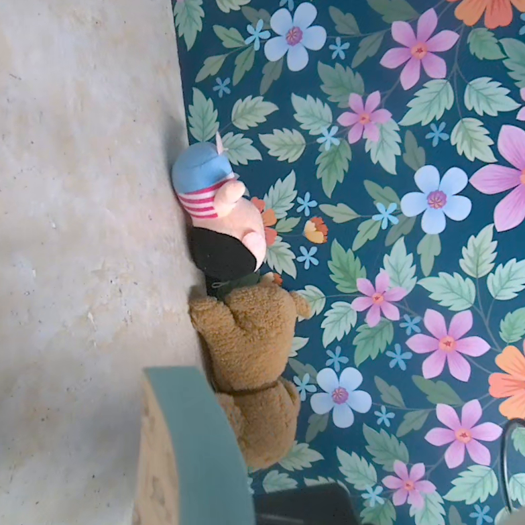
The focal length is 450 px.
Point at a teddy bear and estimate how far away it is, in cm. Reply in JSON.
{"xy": [245, 326], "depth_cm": 61.2}
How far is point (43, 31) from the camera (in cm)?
35.5
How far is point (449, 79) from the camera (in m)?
0.612
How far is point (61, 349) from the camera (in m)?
0.335
